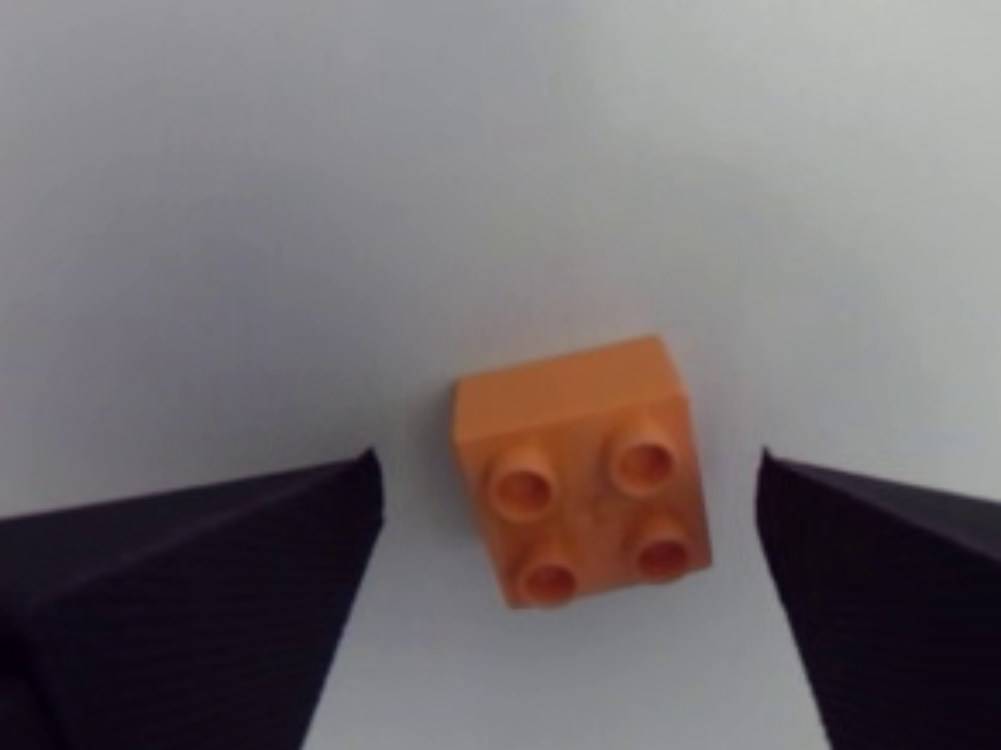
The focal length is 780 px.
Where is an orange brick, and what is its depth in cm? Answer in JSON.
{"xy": [583, 469], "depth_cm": 10.2}
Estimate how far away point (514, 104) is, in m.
0.106
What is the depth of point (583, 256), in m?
0.113
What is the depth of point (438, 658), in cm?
13.4
